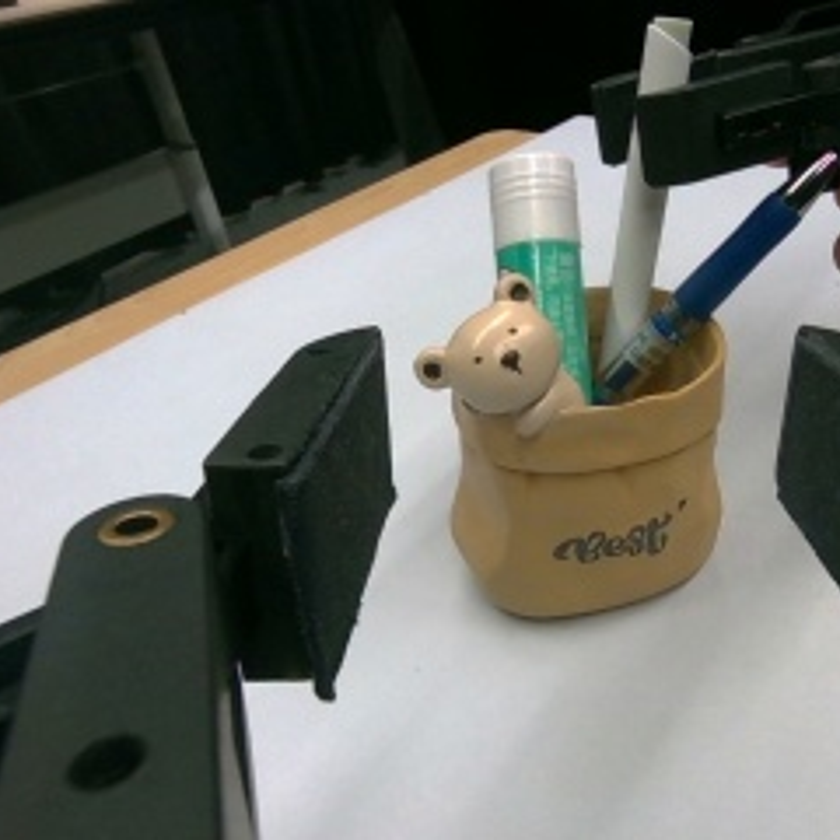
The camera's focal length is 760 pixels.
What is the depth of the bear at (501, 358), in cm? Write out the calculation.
Actual size ≈ 3.1 cm
Endpoints: (467, 322), (554, 413)
Apparent size = √((554 − 467)² + (413 − 322)²) = 126 px
Depth = focal length × actual size ÷ apparent size = 760 × 3.1 ÷ 126 = 18.7 cm
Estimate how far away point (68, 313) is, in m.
1.888
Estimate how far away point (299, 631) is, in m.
0.081
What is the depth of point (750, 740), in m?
0.197
